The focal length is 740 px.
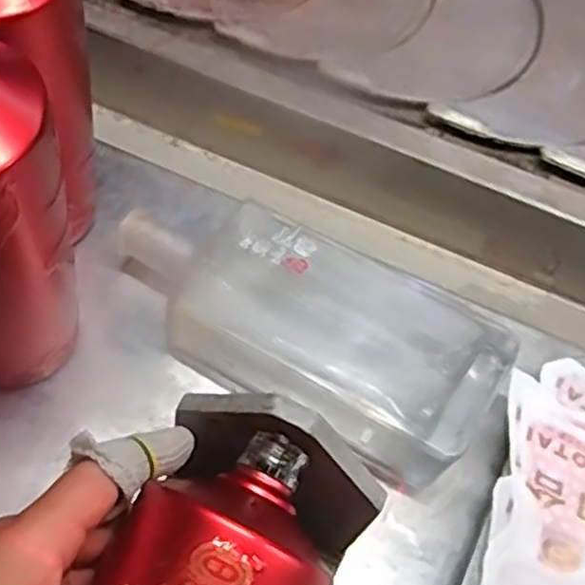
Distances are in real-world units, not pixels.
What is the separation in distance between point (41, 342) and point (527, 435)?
26.6 cm

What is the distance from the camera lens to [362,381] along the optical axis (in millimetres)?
398

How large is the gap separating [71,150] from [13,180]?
0.135 meters

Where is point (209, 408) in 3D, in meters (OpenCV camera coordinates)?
(-0.036, 0.051, 0.317)

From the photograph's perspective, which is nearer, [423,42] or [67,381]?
[67,381]

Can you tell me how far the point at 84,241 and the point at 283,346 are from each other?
167mm

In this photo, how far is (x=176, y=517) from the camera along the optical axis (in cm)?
26.3

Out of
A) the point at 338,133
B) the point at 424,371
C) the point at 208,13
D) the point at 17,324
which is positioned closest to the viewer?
the point at 17,324

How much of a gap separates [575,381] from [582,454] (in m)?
0.042

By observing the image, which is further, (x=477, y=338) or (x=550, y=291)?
(x=550, y=291)

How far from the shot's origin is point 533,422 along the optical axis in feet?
1.408

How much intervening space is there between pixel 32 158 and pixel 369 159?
27.0cm

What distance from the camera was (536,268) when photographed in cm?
53.5

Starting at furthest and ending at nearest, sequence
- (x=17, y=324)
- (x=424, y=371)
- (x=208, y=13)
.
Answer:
(x=208, y=13), (x=424, y=371), (x=17, y=324)

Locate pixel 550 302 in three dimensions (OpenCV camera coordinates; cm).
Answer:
(16.5, 1.1, 53.9)

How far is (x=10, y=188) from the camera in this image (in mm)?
283

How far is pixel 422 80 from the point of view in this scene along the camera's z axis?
55.3 cm

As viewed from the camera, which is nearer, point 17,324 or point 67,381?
point 17,324

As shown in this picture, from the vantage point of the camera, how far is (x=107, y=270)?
0.476m

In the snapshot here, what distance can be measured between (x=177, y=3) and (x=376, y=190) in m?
0.198

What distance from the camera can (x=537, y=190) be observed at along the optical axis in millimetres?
495

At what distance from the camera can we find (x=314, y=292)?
1.392 feet

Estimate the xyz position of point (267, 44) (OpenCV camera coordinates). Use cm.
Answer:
(-2.2, -16.8, 54.9)
